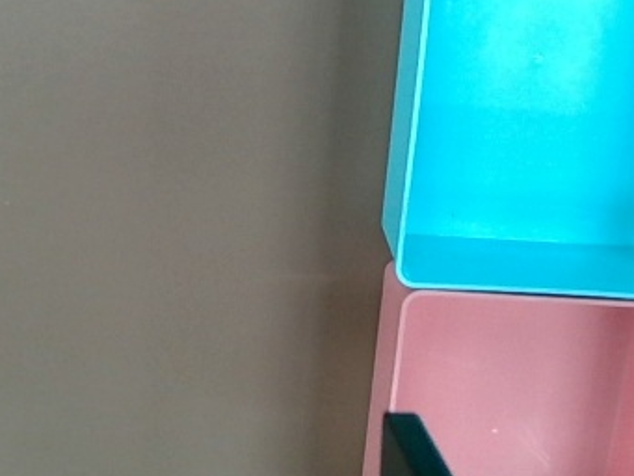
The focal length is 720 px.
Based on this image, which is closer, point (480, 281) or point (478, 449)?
point (480, 281)

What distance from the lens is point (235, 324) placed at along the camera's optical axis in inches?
24.74

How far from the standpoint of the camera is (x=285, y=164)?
1.944ft

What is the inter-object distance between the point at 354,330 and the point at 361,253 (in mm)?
69

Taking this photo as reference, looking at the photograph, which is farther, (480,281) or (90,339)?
(90,339)

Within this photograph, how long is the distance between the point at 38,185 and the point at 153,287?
130 millimetres

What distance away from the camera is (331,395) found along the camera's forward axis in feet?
2.158

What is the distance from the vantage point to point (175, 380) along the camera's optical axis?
0.638 meters

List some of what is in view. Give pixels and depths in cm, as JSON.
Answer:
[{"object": "pink bin", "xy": [554, 441], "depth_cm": 69.4}]

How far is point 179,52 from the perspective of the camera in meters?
0.556

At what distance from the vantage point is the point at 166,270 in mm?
607

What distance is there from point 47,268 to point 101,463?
0.624 ft

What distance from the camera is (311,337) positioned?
2.099ft

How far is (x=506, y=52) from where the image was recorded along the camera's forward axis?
0.589 m

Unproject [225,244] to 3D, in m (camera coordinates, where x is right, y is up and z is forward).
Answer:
(-0.077, -0.005, 0.607)

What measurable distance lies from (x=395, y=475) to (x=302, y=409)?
527 mm

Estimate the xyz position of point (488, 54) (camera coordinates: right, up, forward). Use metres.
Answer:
(0.136, 0.148, 0.587)
